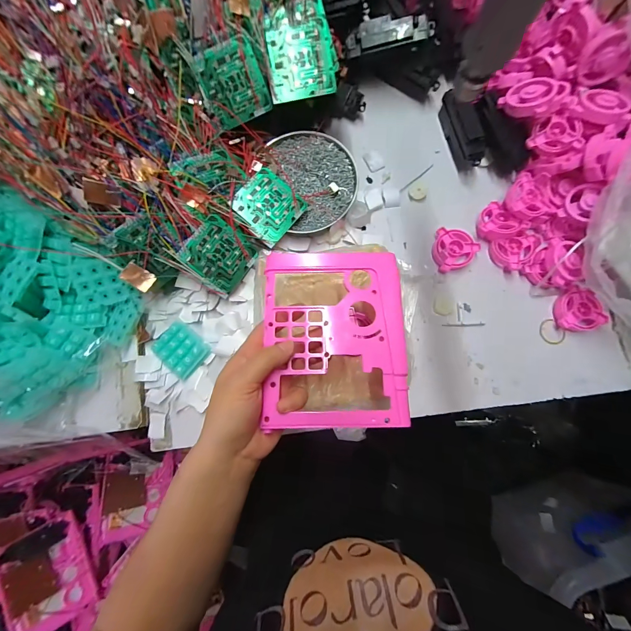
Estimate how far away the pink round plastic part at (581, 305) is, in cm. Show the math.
Edges: (552, 314), (608, 314)
Actual size ~ 6.7 cm
Apparent size = 608 - 552 = 56 px
Focal length ~ 290 px
Depth = focal length * actual size / apparent size = 290 * 6.7 / 56 = 34.7 cm
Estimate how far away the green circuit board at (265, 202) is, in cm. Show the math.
Edges: (244, 183), (289, 228)
Actual size ~ 7.7 cm
Apparent size = sqrt((289 - 244)**2 + (228 - 183)**2) = 64 px
Depth = focal length * actual size / apparent size = 290 * 7.7 / 64 = 34.9 cm
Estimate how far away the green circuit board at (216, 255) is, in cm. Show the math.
Edges: (188, 238), (241, 282)
Actual size ~ 8.2 cm
Apparent size = sqrt((241 - 188)**2 + (282 - 238)**2) = 69 px
Depth = focal length * actual size / apparent size = 290 * 8.2 / 69 = 34.5 cm
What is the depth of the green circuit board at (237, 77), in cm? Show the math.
Edges: (217, 44), (248, 121)
Actual size ~ 9.5 cm
Apparent size = sqrt((248 - 217)**2 + (121 - 44)**2) = 83 px
Depth = focal length * actual size / apparent size = 290 * 9.5 / 83 = 33.2 cm
